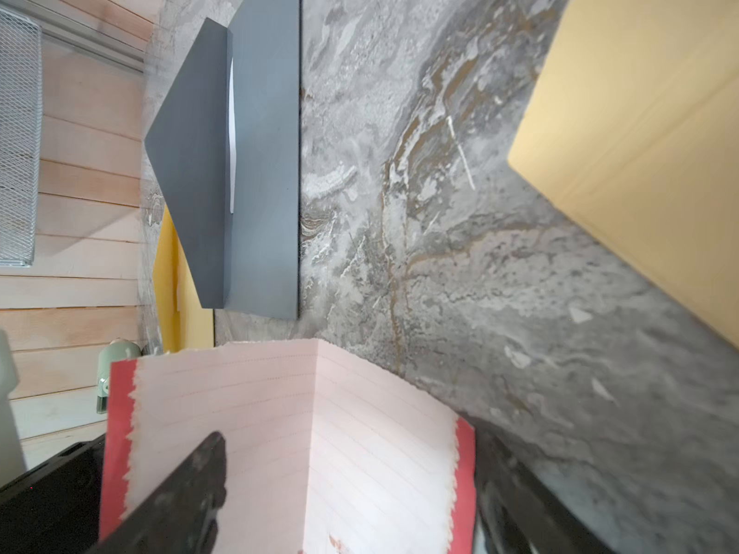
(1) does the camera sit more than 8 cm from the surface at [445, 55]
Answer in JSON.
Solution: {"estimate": true}
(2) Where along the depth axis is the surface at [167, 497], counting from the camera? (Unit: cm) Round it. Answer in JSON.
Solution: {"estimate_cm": 7}
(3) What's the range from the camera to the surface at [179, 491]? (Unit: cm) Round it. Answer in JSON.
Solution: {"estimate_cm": 7}
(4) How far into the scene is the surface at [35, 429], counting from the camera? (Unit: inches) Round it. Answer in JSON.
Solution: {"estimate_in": 19}
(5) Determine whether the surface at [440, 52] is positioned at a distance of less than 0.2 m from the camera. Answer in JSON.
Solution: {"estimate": true}
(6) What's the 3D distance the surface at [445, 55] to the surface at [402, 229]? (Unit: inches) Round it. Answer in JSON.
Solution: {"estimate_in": 2}
